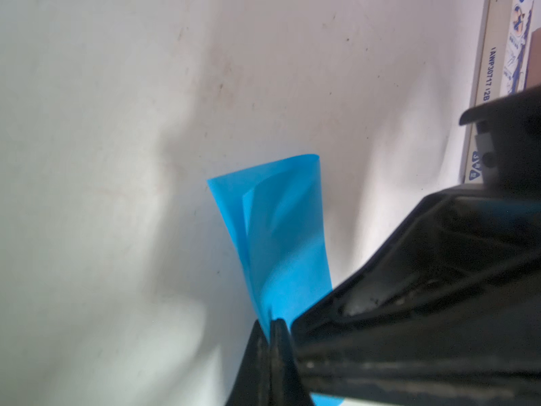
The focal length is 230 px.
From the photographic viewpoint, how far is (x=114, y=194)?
0.073 m

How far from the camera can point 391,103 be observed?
0.137m

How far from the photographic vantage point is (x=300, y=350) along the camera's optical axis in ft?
0.256

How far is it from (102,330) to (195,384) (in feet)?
0.143

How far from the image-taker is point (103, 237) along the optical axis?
0.073 meters

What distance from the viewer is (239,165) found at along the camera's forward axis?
0.304 ft

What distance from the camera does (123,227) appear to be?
0.075m

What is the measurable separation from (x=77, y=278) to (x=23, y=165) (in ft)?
0.110

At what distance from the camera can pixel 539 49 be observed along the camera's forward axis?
20.3cm

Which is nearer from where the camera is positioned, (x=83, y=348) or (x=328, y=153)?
(x=83, y=348)

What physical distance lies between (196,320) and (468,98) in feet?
0.817

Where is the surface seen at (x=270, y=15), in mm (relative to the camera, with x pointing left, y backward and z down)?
(0, -92, -72)

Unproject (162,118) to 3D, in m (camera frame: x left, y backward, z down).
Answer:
(0.037, -0.077, -0.027)

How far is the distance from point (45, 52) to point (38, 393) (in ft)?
0.307

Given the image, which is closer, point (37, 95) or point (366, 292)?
point (37, 95)

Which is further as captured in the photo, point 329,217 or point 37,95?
point 329,217

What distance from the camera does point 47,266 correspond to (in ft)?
0.221
